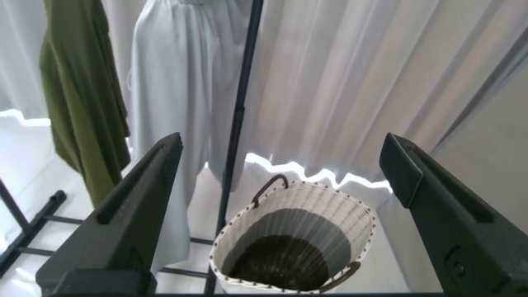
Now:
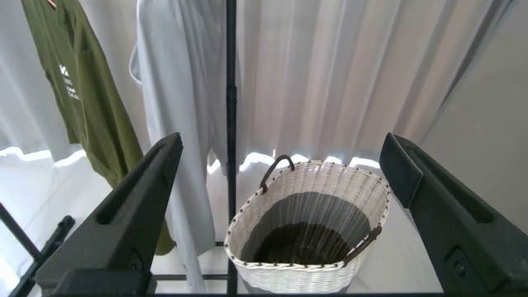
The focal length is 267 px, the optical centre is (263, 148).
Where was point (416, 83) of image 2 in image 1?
[421, 113]
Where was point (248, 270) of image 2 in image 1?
[228, 284]
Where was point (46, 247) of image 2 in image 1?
[36, 219]
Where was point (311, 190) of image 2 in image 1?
[300, 207]
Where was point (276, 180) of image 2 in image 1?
[269, 196]
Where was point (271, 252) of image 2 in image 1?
[252, 257]
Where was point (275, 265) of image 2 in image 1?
[254, 284]
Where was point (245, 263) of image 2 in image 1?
[226, 278]
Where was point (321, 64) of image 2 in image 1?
[332, 81]
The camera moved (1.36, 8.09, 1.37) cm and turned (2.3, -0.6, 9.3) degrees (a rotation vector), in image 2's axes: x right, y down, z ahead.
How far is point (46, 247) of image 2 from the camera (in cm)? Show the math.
In image 1: (36, 219)
Lens distortion: too large to triangulate
Depth ~ 102.3 cm
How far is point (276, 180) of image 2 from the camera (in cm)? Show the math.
In image 1: (269, 196)
Lens distortion: small
Without the rotation = (269, 196) rotated by (-2.3, 0.6, -9.3) degrees = (280, 205)
Disparity in y = 205 - 180 = 25 px
Pixels from centre = 205 - 148 = 57 px
Depth = (focal length * move down - pixels from centre * move ahead) / disparity = (267 * 8.09 - 57 * 1.37) / 25 = (2160.03 - 78.09) / 25 = 2081.94 / 25 = 83.3 cm
